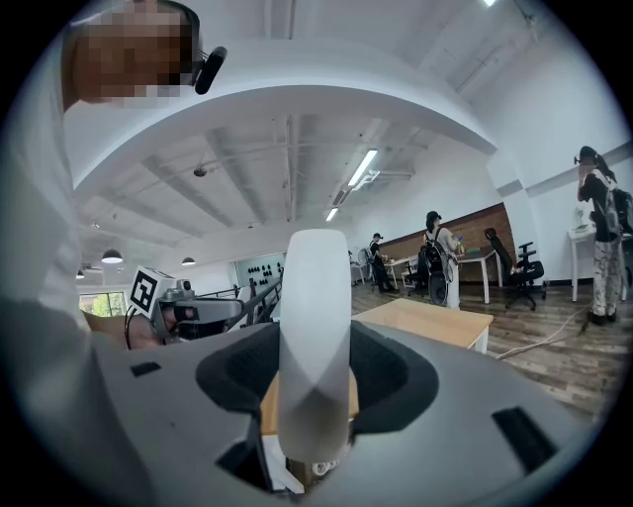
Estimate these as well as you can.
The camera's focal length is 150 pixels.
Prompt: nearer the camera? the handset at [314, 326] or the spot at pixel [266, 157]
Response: handset at [314, 326]

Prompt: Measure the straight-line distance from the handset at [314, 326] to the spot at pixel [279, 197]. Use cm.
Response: 499.6

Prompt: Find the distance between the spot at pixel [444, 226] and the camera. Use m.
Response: 2.643

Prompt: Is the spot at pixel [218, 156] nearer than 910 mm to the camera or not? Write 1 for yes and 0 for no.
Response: 0

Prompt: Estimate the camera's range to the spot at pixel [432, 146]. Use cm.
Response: 229.6

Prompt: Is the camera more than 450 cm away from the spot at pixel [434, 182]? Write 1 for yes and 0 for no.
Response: 0

